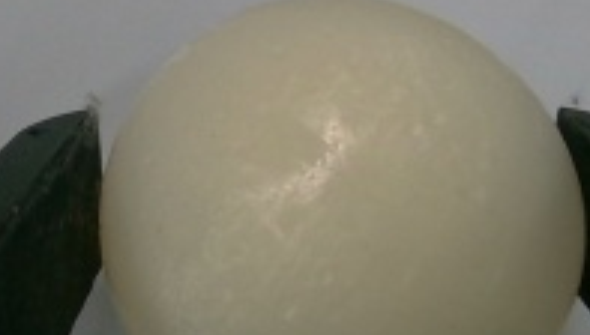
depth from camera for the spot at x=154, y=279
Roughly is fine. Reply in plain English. Looking through the camera, the spot at x=154, y=279 is about 8 cm away.
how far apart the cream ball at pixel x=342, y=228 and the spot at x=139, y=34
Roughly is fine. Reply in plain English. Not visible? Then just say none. Measured point to point, the cream ball at pixel x=342, y=228 and the spot at x=139, y=34 are 8 cm apart.
